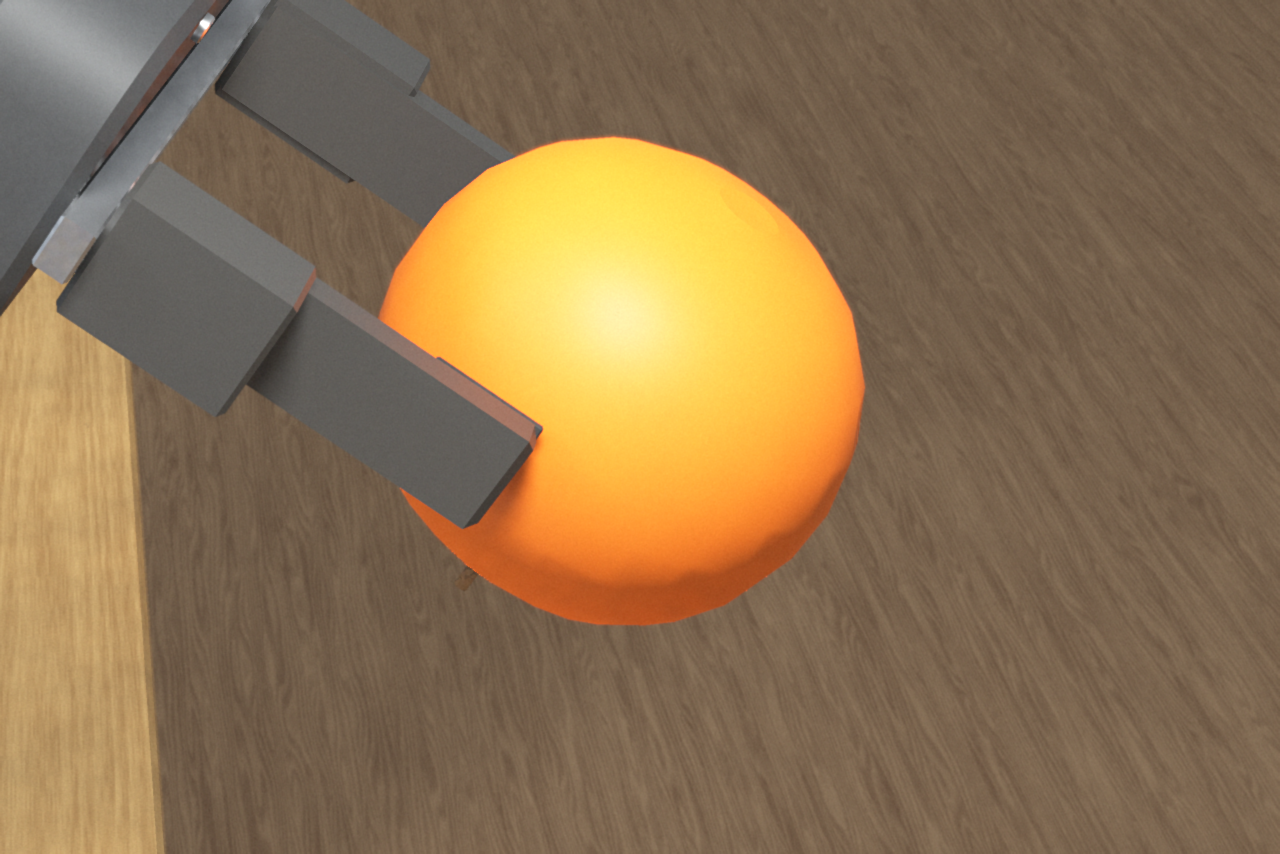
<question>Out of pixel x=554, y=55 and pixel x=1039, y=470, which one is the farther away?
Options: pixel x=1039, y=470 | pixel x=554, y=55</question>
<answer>pixel x=554, y=55</answer>
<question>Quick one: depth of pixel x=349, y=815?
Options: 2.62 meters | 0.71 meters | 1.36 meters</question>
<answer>2.62 meters</answer>
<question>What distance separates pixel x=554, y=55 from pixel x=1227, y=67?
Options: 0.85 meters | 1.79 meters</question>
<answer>0.85 meters</answer>
